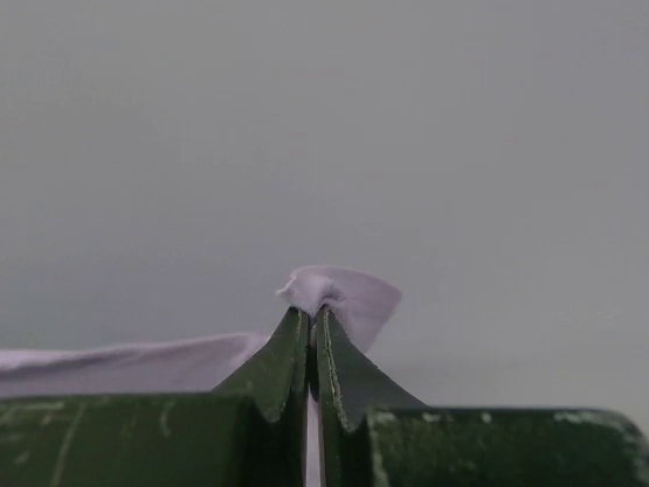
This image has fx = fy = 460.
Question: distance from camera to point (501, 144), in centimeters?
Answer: 32.6cm

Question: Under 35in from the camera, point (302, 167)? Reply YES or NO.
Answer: YES

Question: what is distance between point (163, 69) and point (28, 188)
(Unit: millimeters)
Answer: 216mm

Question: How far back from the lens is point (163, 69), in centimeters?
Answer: 33.5cm

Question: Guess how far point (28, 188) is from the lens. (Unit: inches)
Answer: 17.5in

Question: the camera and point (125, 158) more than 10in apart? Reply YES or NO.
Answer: YES

